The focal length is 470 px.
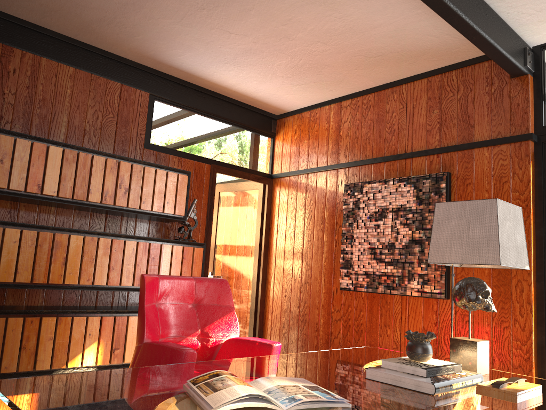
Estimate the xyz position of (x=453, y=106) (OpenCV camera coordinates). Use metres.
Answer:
(1.29, -0.70, 3.37)

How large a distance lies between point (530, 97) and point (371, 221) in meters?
1.36

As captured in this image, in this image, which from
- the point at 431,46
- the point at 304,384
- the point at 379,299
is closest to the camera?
the point at 304,384

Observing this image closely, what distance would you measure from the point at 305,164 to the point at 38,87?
226 centimetres

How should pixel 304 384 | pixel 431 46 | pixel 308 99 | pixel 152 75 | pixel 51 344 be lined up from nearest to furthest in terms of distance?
pixel 304 384 → pixel 51 344 → pixel 431 46 → pixel 152 75 → pixel 308 99

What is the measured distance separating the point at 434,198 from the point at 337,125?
1.21m

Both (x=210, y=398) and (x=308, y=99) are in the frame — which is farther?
(x=308, y=99)

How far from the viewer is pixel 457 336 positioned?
3111 millimetres

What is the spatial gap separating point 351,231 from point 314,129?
110 cm

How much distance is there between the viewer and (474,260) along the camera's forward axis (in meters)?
1.95

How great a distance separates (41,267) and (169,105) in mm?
1709

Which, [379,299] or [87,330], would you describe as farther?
[379,299]

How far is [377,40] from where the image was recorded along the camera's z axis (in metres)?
3.15

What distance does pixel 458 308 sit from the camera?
10.3 ft

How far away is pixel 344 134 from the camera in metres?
4.09

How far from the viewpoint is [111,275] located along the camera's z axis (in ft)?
10.4

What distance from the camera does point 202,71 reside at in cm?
382

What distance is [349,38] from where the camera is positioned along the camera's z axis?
10.3 feet

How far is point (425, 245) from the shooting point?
3302 millimetres

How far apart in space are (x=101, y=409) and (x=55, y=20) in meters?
2.83

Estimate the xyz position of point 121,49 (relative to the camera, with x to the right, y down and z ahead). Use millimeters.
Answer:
(-1131, -1159, 3525)

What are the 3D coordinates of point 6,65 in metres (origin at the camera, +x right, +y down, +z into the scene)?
(-1.76, -0.91, 3.11)
